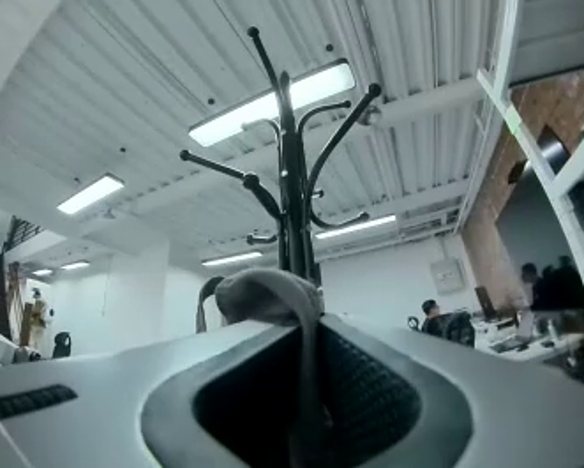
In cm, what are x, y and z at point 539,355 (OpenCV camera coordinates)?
(149.0, 83.1, 123.3)

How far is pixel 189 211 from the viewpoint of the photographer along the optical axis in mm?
3569

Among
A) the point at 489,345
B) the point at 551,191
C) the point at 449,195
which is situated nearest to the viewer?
the point at 551,191

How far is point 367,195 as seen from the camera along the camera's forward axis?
11.735 ft

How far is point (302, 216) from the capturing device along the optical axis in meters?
0.415

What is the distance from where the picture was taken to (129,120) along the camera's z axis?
2.037 m

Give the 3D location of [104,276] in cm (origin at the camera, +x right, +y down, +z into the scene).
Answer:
(-376.0, 95.8, 489.9)

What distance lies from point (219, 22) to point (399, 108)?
1.553 m

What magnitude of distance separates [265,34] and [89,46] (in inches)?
49.90

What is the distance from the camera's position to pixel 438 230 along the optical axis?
167.99 inches

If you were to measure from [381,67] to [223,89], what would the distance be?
48.94 inches

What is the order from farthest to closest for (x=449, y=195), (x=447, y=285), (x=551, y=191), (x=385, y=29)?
1. (x=447, y=285)
2. (x=449, y=195)
3. (x=385, y=29)
4. (x=551, y=191)

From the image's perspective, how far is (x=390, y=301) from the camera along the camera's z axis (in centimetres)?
444.8

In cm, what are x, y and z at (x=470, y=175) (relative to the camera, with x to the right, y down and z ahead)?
(250.9, -75.1, 321.5)

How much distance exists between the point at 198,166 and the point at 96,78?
132.8 cm

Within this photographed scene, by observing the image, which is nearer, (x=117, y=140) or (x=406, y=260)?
(x=117, y=140)

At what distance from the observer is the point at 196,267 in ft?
15.608

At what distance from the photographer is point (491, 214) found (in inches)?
103.91

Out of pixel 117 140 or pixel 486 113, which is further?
pixel 117 140

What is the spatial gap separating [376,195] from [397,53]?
2206mm

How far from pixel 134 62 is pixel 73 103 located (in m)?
0.779

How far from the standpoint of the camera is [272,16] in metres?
1.306

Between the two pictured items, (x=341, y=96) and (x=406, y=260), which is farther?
(x=406, y=260)
